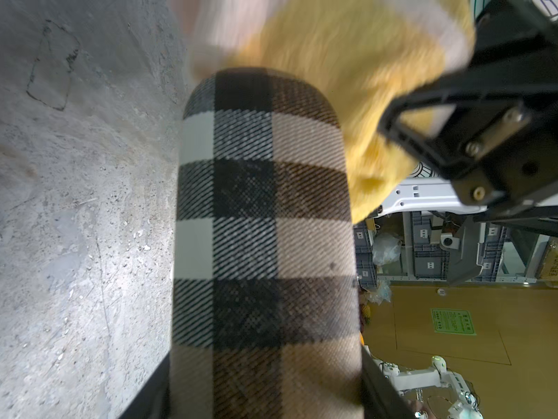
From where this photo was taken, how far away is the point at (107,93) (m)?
0.173m

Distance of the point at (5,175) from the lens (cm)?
12.0cm

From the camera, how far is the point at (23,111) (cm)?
13.0cm

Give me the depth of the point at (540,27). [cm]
11.9cm

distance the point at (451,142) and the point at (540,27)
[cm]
5.5cm

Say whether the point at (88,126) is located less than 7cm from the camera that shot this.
nope

